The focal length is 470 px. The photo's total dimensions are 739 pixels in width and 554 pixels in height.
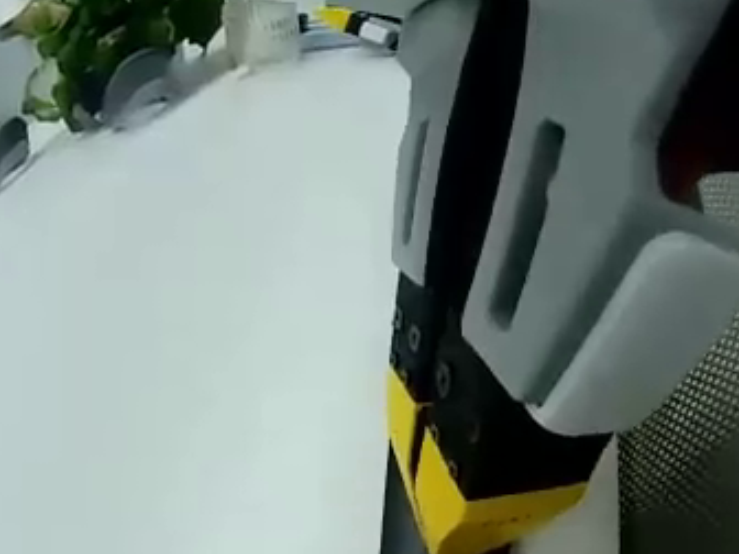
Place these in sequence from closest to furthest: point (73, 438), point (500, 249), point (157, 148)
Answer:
1. point (500, 249)
2. point (73, 438)
3. point (157, 148)

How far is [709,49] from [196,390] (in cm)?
19.2

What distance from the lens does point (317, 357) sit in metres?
0.183

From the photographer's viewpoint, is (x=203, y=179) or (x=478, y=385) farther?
(x=203, y=179)

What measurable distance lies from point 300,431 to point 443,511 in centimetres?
9.2

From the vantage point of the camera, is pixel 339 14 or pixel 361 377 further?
pixel 339 14

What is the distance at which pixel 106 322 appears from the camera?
0.227 metres

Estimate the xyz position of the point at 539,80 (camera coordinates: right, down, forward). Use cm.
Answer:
(1.9, -2.5, 5.1)

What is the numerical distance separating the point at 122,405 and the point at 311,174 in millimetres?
181

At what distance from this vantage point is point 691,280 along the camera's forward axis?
3.7cm

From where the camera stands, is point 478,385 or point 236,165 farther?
point 236,165

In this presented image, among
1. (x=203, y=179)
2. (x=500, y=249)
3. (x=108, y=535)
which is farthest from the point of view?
(x=203, y=179)

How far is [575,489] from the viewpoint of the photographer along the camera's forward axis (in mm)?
67

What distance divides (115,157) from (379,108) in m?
0.273

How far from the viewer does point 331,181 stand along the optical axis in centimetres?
28.8

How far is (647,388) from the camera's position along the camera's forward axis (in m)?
0.046

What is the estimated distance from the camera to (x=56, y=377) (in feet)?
0.672

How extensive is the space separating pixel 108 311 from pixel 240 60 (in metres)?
0.424

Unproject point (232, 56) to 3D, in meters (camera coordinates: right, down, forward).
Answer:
(-0.181, -0.292, 0.534)

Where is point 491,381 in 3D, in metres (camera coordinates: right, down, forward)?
(0.018, 0.015, 0.066)

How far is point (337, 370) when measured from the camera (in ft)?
0.579

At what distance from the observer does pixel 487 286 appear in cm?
6.3

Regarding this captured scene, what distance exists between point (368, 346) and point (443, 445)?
107 millimetres
